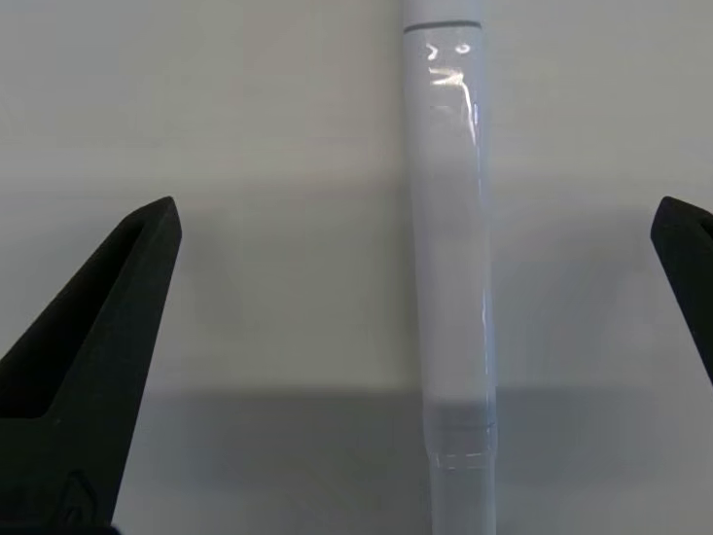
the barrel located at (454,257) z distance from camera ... 13.4 cm
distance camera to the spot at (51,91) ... 14.1 cm
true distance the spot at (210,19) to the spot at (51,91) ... 4.0 cm
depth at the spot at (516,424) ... 14.5 cm
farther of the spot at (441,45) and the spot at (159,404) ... The spot at (159,404)
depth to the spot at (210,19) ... 13.8 cm
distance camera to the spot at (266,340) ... 14.5 cm
